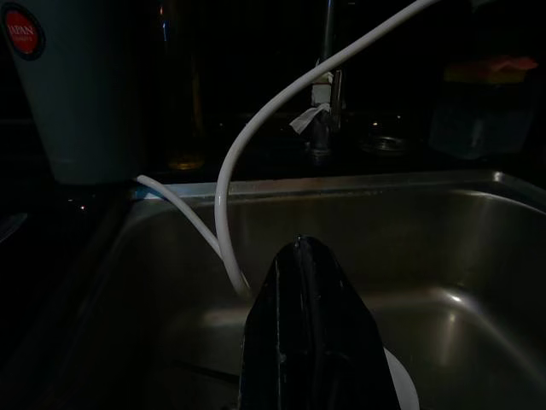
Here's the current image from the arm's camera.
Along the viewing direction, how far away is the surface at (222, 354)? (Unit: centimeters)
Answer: Roughly 43.7 cm from the viewpoint.
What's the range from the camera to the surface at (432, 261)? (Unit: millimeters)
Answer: 517 mm, roughly.
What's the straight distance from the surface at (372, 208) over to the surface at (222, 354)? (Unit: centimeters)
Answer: ~27.8 cm
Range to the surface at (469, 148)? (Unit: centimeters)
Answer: That's 50.1 cm.
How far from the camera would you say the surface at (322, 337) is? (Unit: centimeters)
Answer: Around 6.4 cm.
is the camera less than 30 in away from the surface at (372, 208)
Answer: yes
